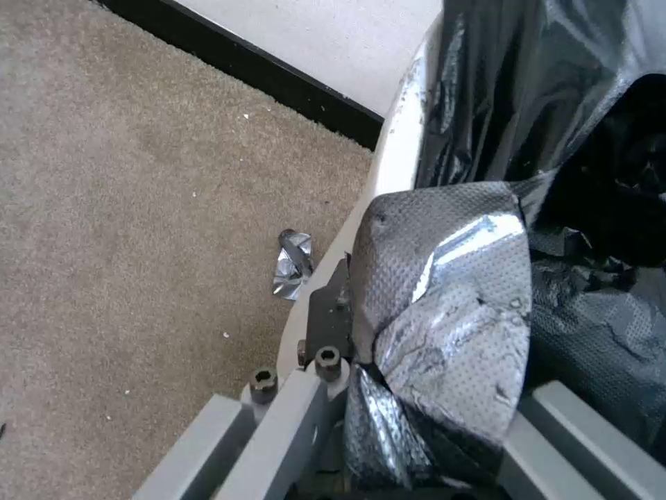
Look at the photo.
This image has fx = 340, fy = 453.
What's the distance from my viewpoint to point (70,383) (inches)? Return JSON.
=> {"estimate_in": 13.4}
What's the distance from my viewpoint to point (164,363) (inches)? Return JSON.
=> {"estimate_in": 14.7}
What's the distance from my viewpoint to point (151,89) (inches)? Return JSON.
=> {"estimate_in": 18.5}
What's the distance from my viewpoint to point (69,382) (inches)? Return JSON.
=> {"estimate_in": 13.4}
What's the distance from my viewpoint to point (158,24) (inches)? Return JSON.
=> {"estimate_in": 18.9}
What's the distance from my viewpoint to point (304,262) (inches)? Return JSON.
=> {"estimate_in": 18.3}
